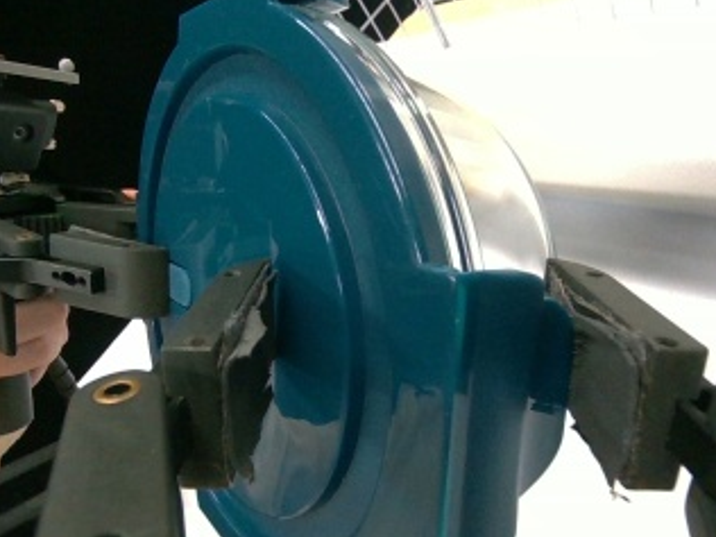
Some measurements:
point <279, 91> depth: 9.9 centimetres.
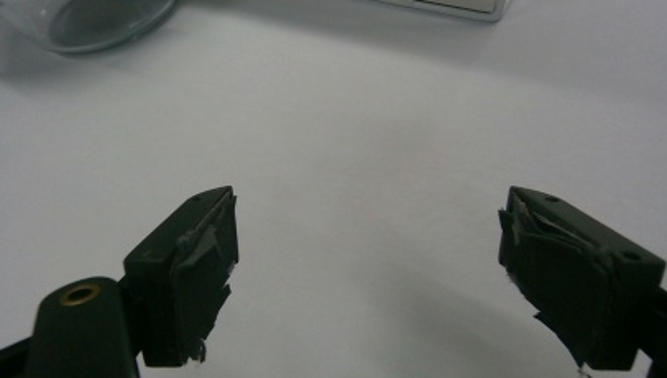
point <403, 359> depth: 13.0 centimetres.
